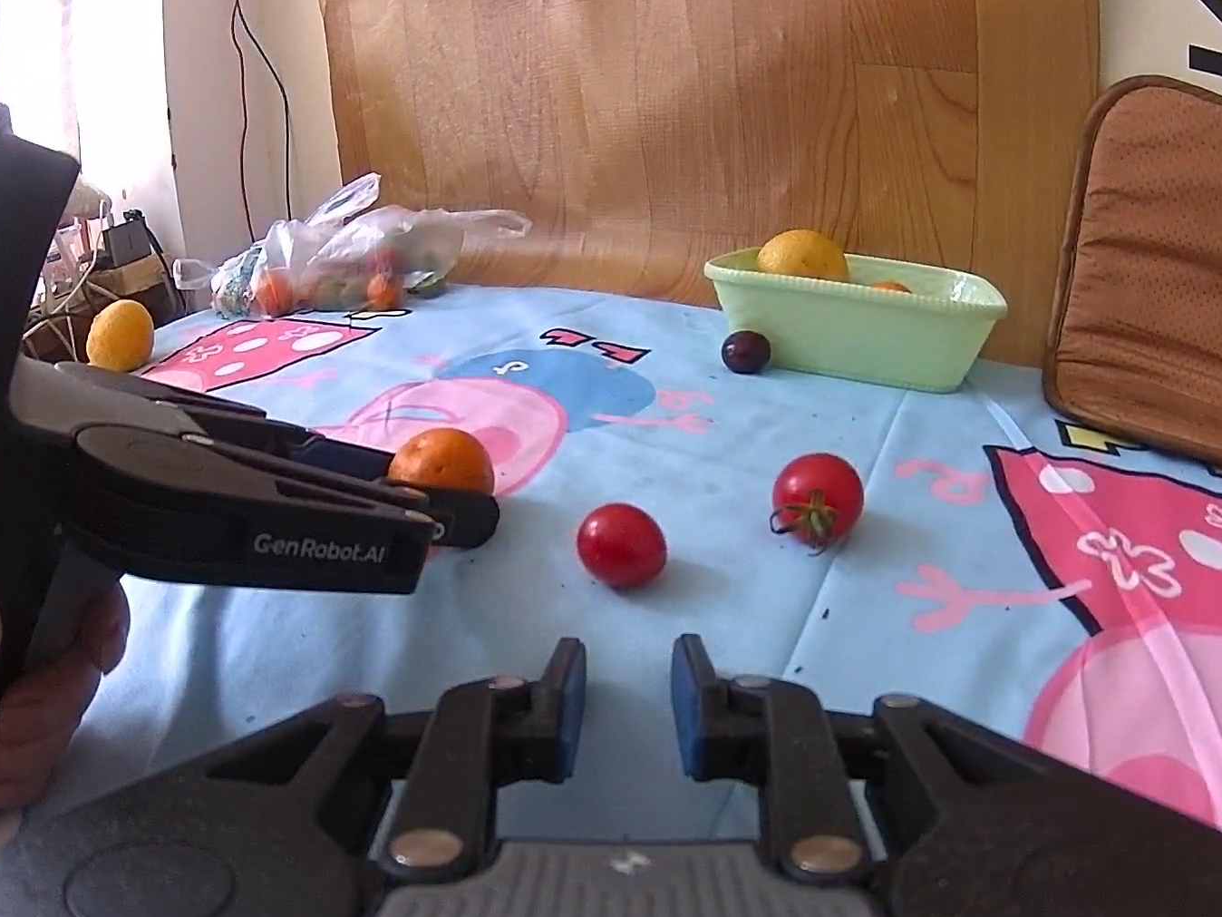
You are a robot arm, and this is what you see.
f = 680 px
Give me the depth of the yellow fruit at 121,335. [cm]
Somewhere near 42.1 centimeters.

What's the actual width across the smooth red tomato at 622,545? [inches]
Somewhere near 1.0 inches.

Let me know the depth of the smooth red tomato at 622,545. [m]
Approximately 0.185 meters.

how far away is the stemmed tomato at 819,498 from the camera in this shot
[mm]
I'd say 196 millimeters.

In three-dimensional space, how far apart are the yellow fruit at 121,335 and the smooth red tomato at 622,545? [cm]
Roughly 49.0 centimeters.

